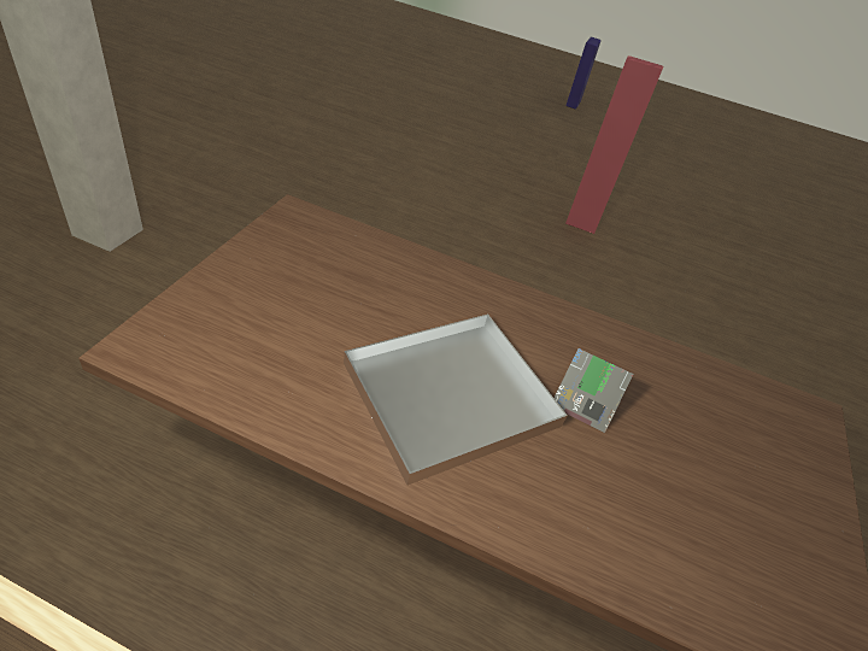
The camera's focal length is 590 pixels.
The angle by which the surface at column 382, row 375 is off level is 0°.
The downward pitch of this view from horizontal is 43°.
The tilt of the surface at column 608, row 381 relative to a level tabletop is 48°.
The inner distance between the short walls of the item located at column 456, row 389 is 256 mm.
